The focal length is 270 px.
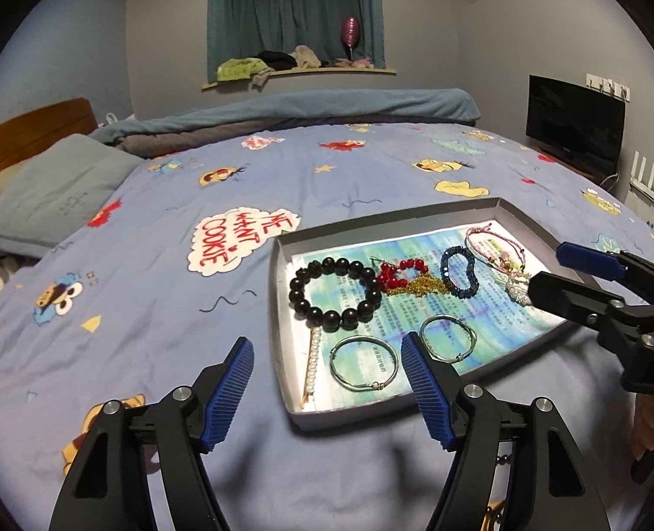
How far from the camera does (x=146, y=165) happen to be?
2.476ft

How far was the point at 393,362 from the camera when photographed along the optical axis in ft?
0.593

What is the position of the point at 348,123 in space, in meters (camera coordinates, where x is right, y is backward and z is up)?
(0.090, -1.013, 0.606)

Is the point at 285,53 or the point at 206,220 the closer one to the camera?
the point at 206,220

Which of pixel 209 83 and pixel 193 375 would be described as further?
pixel 209 83

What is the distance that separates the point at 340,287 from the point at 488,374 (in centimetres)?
15.2

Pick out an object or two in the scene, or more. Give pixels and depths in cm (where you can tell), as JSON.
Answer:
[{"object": "black bead bracelet", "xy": [335, 294]}, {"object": "shallow grey tray", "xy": [281, 333], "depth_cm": 19.3}, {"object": "bedspread", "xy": [156, 255], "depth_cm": 30.8}, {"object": "red bead bracelet", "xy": [397, 275]}, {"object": "dark blue beaded bracelet", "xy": [460, 273]}]

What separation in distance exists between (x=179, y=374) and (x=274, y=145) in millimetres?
721

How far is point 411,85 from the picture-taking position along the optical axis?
191.1cm

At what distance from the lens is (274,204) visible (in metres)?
0.404

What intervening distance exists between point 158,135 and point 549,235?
4.128ft

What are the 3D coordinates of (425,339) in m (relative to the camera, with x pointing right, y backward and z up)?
(0.077, -0.193, -0.058)

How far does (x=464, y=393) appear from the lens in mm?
69

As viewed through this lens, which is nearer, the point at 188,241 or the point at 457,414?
the point at 457,414

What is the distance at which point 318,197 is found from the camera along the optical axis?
410 mm

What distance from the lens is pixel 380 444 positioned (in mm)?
132

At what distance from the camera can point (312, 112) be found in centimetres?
96.8

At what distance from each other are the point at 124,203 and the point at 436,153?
0.777 metres
